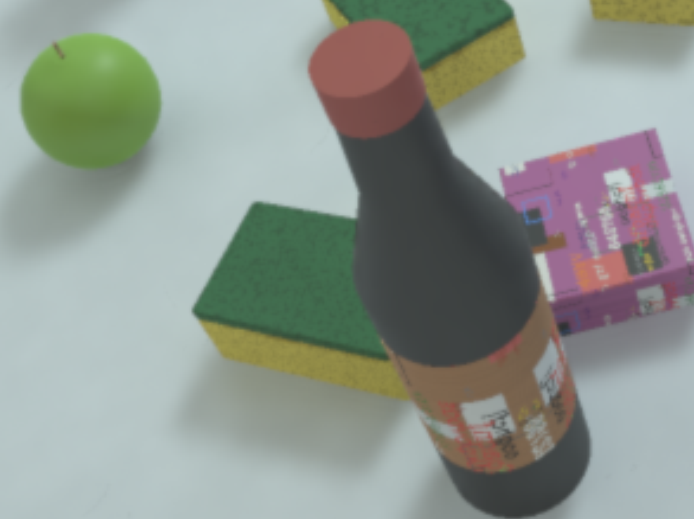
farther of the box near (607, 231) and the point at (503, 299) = The box near (607, 231)
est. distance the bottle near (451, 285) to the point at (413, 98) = 7.0 cm
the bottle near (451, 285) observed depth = 41.3 cm
